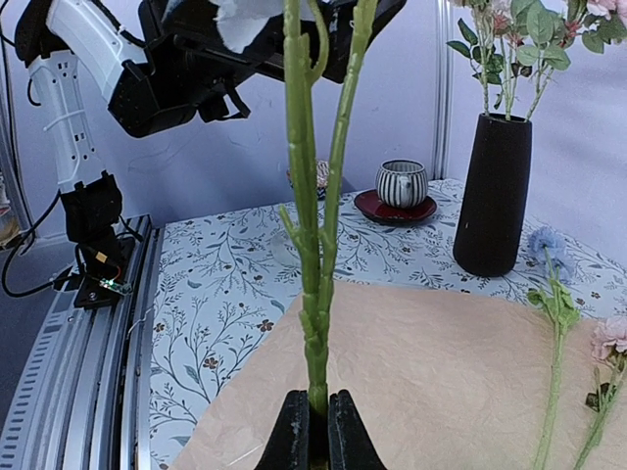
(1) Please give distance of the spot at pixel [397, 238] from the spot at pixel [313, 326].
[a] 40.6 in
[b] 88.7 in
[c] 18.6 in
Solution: c
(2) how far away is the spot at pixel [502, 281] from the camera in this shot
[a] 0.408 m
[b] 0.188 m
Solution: a
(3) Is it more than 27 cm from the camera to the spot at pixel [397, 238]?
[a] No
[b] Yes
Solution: b
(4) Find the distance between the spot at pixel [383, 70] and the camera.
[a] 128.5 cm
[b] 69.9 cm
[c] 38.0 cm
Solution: b
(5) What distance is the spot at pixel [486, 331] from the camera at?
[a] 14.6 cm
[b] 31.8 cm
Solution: b
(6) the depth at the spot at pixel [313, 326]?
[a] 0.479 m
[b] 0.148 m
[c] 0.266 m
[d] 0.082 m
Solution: d
